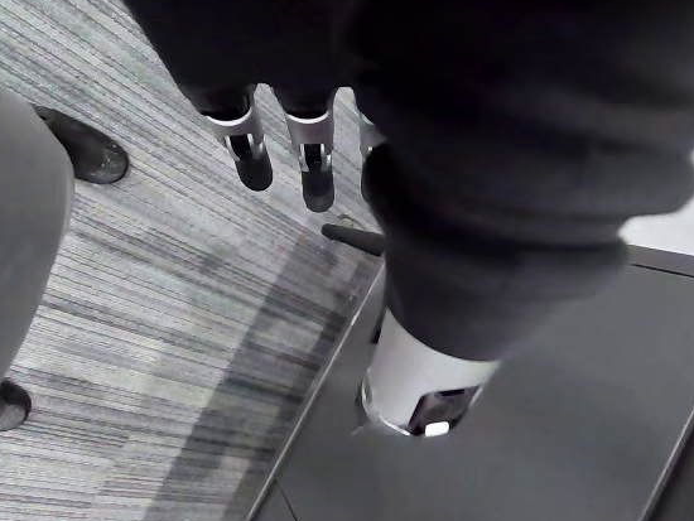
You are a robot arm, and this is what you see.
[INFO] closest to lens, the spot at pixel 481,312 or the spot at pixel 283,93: spot at pixel 481,312
